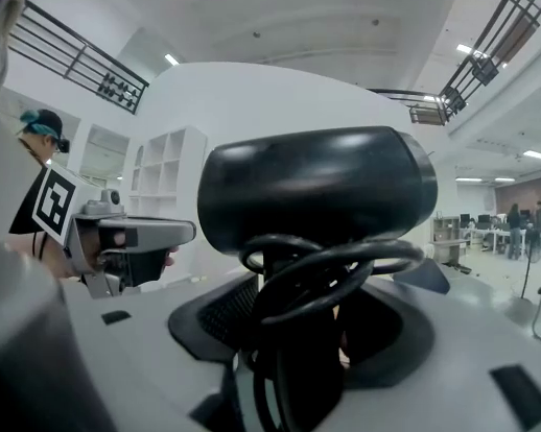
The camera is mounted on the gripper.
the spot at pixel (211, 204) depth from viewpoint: 0.093 m
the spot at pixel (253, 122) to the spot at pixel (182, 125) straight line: 1.048 m
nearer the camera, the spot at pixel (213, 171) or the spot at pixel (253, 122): the spot at pixel (213, 171)
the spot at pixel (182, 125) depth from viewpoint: 1.677 m
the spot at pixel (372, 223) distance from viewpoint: 0.079 m
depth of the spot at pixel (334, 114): 1.016 m
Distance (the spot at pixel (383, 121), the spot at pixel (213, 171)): 1.363 m
